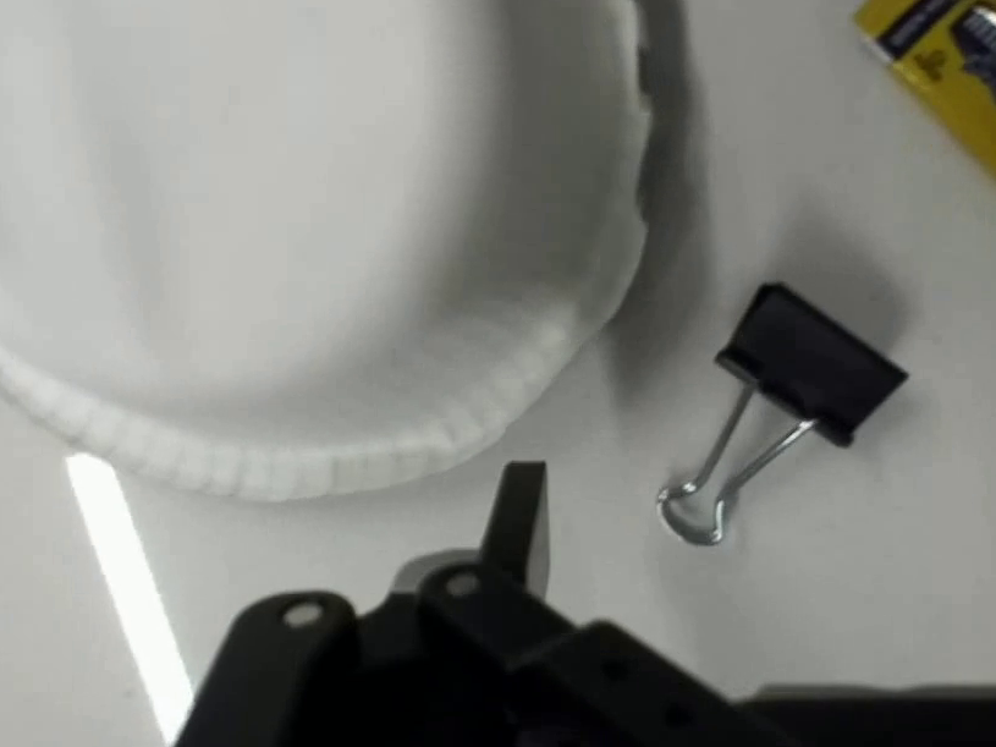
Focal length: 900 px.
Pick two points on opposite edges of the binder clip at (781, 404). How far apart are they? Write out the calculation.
Physical size ≈ 5.8 cm
Edges: (685, 540), (839, 324)
Apparent size = sqrt((839 - 685)^2 + (540 - 324)^2) = 265 px
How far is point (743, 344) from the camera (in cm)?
17.9
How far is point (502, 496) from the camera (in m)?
0.140
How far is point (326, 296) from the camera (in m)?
0.139
